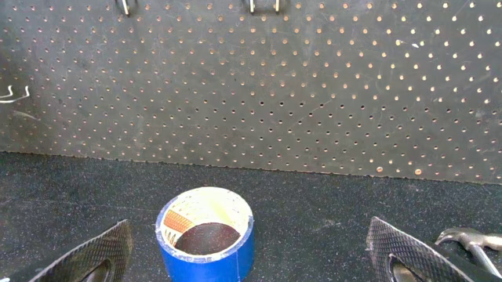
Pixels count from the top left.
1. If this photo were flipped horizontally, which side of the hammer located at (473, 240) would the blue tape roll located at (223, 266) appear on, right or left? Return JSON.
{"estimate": "right"}
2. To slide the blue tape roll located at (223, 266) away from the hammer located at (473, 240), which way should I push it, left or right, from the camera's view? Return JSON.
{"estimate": "left"}
